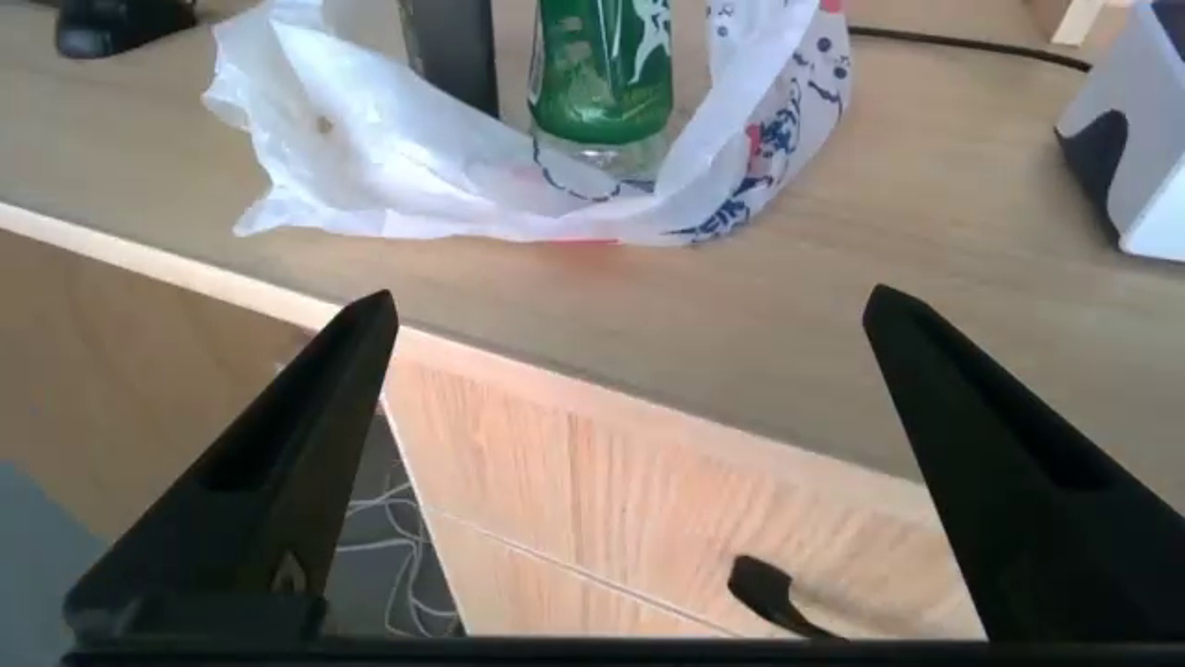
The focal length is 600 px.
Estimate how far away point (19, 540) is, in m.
1.170
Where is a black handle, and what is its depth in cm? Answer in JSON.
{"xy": [760, 582], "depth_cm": 23.4}
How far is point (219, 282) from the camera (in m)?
0.247
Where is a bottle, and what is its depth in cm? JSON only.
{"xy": [598, 91], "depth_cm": 27.1}
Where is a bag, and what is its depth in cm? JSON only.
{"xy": [393, 165], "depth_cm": 22.8}
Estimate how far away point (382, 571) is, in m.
1.117
